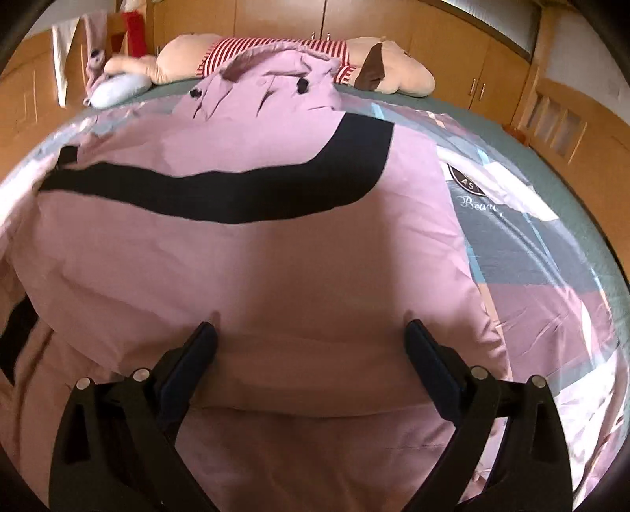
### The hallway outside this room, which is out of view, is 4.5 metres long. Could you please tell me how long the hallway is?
4.5 metres

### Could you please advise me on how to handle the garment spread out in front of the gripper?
Grip the fabric gently and avoid snagging it.

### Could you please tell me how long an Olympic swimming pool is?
50 metres

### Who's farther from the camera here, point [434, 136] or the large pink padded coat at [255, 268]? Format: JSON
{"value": "point [434, 136]"}

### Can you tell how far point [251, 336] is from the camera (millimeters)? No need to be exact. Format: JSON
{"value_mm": 103}

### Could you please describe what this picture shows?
A pink garment with a black stripe lies spread on a bed with patterned bedding, with a plush toy and wooden cabinets behind it and two dark gripper fingers in front.

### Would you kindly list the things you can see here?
Pink garment, patterned bedding, plush toy, wooden cabinets, gripper fingers.

